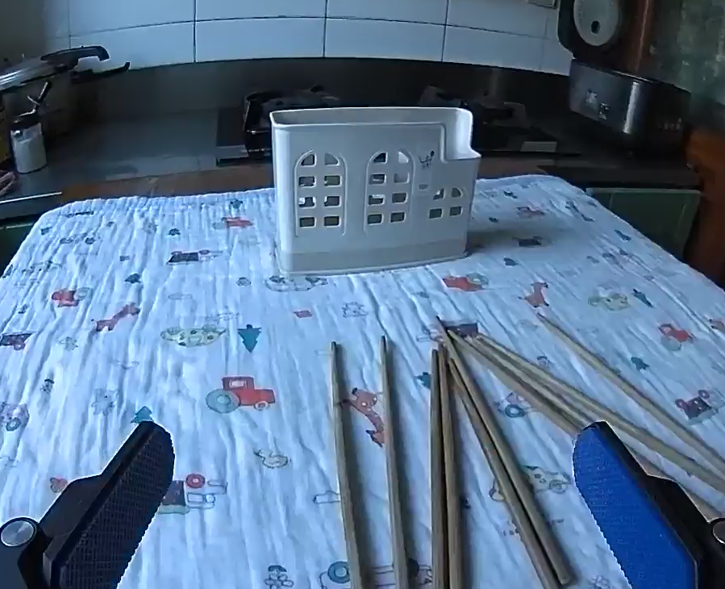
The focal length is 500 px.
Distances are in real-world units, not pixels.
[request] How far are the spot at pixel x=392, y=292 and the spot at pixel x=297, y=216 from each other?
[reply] ~10.9 centimetres
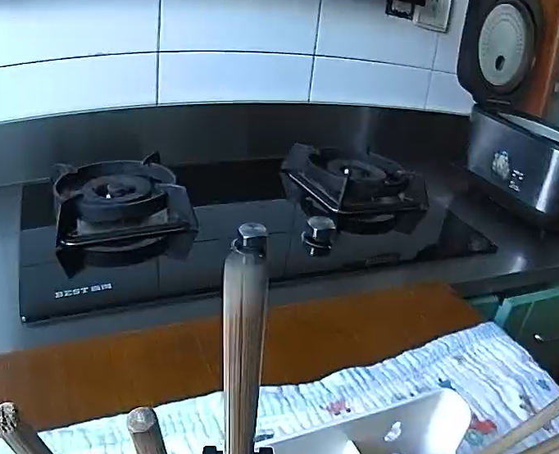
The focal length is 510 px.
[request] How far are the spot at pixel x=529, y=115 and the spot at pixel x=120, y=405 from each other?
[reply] ~109.7 centimetres
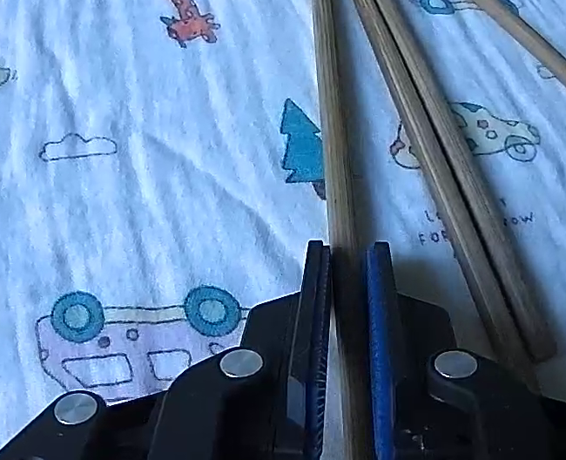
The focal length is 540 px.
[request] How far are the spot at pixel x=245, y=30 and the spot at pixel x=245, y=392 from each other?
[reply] ~12.3 centimetres
